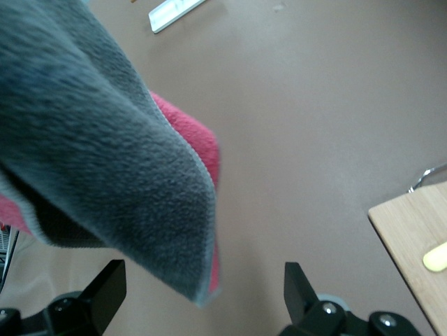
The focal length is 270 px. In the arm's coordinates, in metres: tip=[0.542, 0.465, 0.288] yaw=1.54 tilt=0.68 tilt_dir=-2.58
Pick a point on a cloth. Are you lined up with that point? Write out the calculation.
Cloth: pixel (105, 162)
Spot straight below the gripper: (208, 267)
Gap right in the image ≈ -0.016 m
Gap up in the image ≈ 0.043 m
Image right, in the arm's axes = (cos(yaw), sin(yaw)) = (cos(1.54), sin(1.54)) = (0.031, 1.000)
Image up, in the arm's axes = (-sin(yaw), cos(yaw)) = (-1.000, 0.031)
Move = gap right × image right + gap up × image up = -0.016 × (0.031, 1.000) + 0.043 × (-1.000, 0.031) = (-0.043, -0.015) m
Goal = tip + move = (0.542, 0.465) + (-0.043, -0.015) = (0.499, 0.450) m
Distance to move = √((-0.043)² + (-0.015)²) = 0.046 m
Lined up (within 0.02 m)? 0.046 ≥ 0.02, so no
